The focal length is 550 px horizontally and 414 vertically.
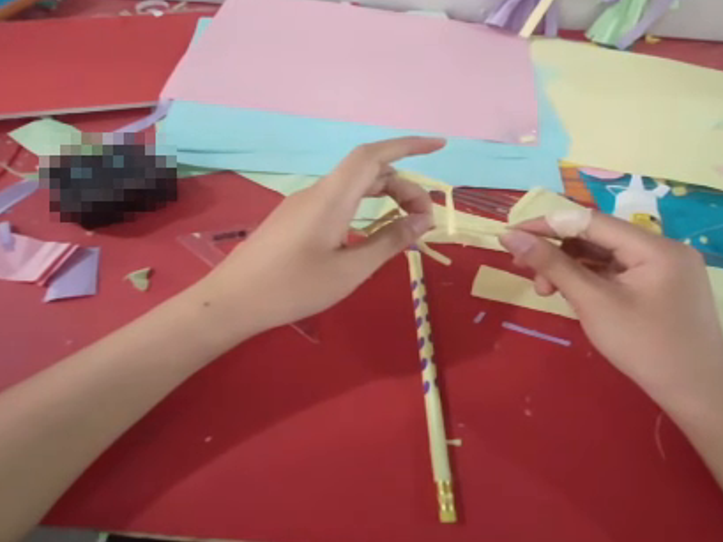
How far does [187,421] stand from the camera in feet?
0.969

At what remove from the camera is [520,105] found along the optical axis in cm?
43.0

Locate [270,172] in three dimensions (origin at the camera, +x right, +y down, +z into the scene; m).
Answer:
(-0.064, -0.094, 0.382)

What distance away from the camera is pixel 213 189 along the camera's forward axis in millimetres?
374

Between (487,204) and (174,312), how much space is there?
0.733 feet

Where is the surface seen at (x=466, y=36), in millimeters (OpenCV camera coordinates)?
(99, -293, 479)

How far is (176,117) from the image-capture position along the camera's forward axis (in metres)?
0.397

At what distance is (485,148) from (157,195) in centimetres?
23.9

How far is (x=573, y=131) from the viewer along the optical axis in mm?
417

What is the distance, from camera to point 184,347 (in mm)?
254

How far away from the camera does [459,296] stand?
334 millimetres

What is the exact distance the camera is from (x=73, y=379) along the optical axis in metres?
0.241

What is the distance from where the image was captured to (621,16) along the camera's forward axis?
0.470m

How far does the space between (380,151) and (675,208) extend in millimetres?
249

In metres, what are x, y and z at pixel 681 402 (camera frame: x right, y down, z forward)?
(0.140, 0.074, 0.263)

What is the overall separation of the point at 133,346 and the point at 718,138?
448 millimetres
